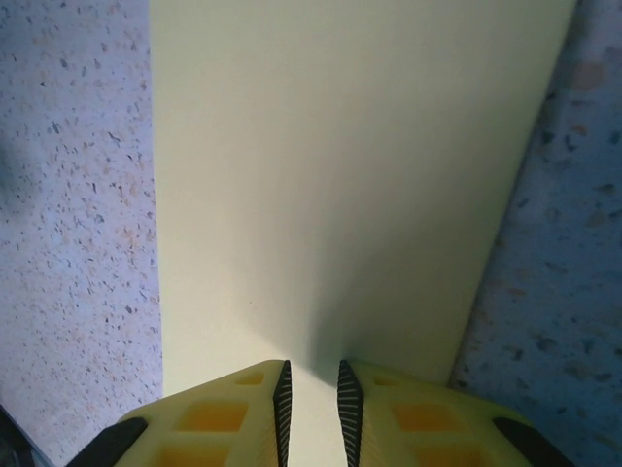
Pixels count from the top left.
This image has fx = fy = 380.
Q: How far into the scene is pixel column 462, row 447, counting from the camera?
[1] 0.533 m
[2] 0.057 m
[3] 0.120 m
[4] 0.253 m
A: 2
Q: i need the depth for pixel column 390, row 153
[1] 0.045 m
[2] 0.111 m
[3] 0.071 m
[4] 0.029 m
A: 3
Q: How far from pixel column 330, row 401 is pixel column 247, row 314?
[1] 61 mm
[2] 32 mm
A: 2
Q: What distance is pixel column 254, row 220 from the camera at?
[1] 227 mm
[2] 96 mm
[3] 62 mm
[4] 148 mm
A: 2
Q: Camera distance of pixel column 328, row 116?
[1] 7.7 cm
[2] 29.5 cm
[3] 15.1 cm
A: 1
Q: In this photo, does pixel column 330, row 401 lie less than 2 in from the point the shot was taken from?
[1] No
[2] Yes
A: 1
